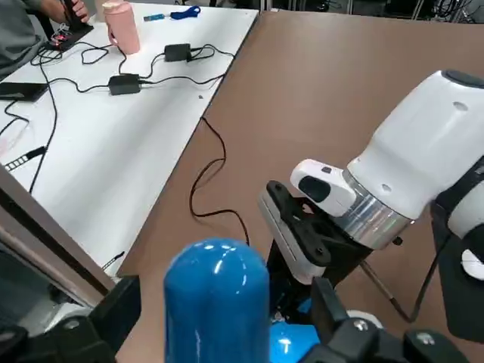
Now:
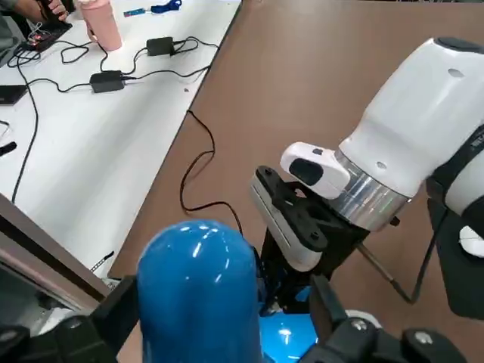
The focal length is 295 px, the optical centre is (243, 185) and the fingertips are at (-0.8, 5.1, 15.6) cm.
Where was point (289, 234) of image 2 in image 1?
[295, 248]
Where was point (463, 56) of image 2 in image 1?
[468, 90]
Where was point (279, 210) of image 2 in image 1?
[286, 224]
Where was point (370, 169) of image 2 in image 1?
[376, 190]
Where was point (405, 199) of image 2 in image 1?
[408, 220]
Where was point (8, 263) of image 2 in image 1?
[24, 255]
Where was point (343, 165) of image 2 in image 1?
[350, 185]
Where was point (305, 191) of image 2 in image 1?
[313, 207]
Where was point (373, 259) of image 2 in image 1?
[375, 276]
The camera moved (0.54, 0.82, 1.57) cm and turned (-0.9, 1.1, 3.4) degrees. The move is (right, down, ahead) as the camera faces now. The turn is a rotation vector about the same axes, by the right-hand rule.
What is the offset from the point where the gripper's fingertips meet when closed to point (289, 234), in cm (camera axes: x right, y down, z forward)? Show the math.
Same point in image 1: (295, 248)
Lens distortion: small
Corrected for the turn = (295, 248) rotated by (0.9, -1.1, -3.4) degrees = (293, 240)
Shift in y = 240 - 234 = 6 px, too small to triangulate
Depth ≈ 25.4 cm
Right of the camera = (x - centre x) · depth / focal length = (289 - 243) · 25.4 / 295 = 4.0 cm
Down from the camera = (y - centre y) · depth / focal length = (234 - 185) · 25.4 / 295 = 4.2 cm
From the fingertips = (right, down, depth) - fingertips = (4.0, 4.2, 25.4) - (-0.8, 5.1, 15.6) = (4.8, -0.9, 9.8) cm
Between the fingers? no
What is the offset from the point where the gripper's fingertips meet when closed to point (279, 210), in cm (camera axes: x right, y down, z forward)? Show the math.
Same point in image 1: (286, 224)
Lens distortion: small
Corrected for the turn = (286, 224) rotated by (0.9, -1.1, -3.4) degrees = (282, 217)
Shift in y = 217 - 210 = 7 px, too small to triangulate
Depth ≈ 26.9 cm
Right of the camera = (x - centre x) · depth / focal length = (279 - 243) · 26.9 / 295 = 3.3 cm
Down from the camera = (y - centre y) · depth / focal length = (210 - 185) · 26.9 / 295 = 2.3 cm
From the fingertips = (right, down, depth) - fingertips = (3.3, 2.3, 26.9) - (-0.8, 5.1, 15.6) = (4.1, -2.8, 11.3) cm
Between the fingers? no
